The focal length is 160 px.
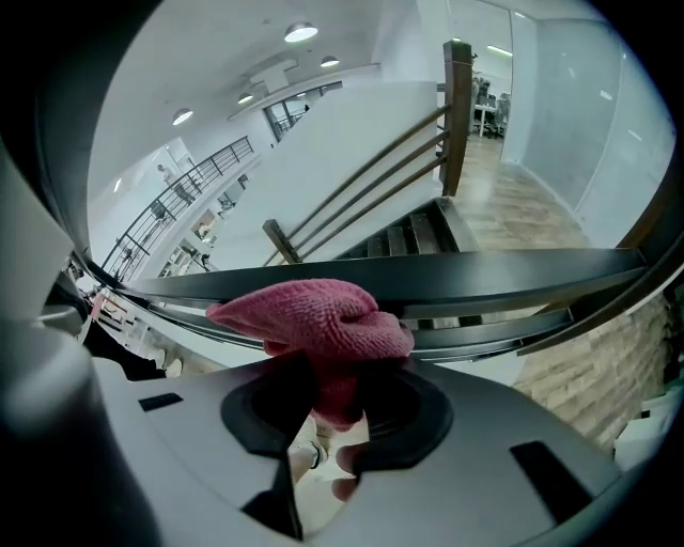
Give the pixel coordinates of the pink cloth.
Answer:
(321, 322)

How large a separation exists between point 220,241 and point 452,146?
3446 mm

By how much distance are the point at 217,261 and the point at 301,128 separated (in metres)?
3.21

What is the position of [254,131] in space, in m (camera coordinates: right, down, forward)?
(-3.773, -6.432, 5.639)

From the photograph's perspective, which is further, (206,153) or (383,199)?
(206,153)

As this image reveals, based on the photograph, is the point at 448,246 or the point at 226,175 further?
the point at 226,175

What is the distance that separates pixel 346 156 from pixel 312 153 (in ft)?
1.04

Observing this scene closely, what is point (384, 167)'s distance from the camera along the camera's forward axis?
51.21 inches

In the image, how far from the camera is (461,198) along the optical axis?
1.32 meters

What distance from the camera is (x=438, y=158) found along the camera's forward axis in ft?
3.71

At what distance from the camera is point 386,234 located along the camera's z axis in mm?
1806

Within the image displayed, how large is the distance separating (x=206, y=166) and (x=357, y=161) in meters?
6.41

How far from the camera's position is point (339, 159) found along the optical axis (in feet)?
4.32

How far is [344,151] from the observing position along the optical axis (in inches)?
49.17

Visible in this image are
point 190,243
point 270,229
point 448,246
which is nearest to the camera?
point 448,246

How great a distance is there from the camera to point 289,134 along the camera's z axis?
117.0cm

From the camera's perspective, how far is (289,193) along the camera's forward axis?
1.68 m

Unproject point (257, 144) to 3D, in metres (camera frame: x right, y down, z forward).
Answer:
(-3.803, -6.046, 6.130)
